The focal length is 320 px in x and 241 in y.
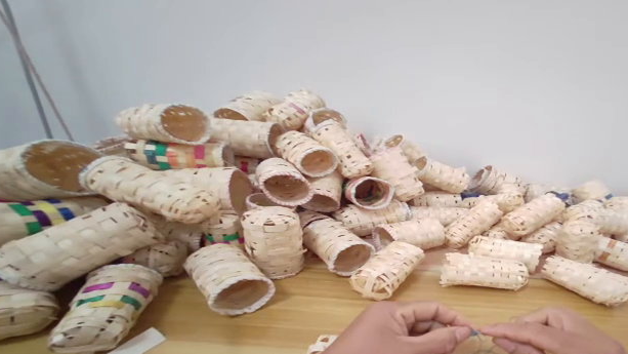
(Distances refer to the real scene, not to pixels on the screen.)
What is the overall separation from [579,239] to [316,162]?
1.399 ft

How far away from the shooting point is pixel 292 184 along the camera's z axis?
55.0 centimetres

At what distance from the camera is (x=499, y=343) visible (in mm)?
183

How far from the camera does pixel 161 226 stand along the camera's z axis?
48.2 centimetres

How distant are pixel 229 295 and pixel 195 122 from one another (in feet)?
0.98

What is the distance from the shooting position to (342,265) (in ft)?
1.51

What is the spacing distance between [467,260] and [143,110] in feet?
1.51

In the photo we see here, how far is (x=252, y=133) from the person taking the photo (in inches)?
21.46

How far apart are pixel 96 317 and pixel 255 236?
0.15m

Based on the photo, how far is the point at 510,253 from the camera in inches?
15.57

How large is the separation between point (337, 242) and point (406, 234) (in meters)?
0.11

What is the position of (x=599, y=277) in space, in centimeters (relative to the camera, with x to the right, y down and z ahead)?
(35.4, 16.1, 30.4)

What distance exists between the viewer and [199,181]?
475mm

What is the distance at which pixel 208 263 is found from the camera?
1.272 ft

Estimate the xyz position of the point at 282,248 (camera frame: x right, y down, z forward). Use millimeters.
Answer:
(-38, 115, 412)

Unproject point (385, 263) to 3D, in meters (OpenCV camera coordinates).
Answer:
(0.081, 0.137, 0.374)

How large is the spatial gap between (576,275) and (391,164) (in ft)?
1.16

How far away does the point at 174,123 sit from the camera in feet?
1.83
